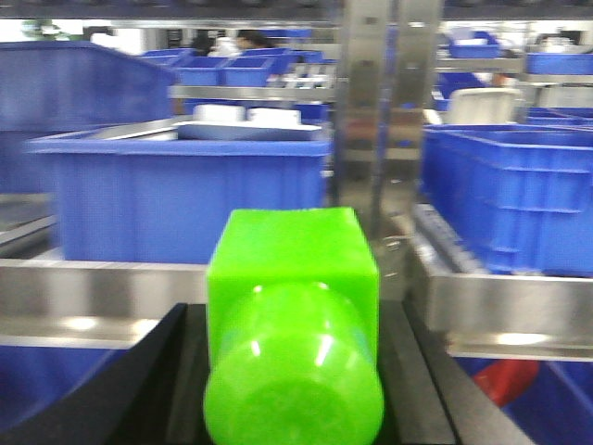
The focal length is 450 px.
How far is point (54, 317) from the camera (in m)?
0.560
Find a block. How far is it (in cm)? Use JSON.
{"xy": [291, 269], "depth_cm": 9.0}
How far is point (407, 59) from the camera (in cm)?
56.9
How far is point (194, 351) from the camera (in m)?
0.103
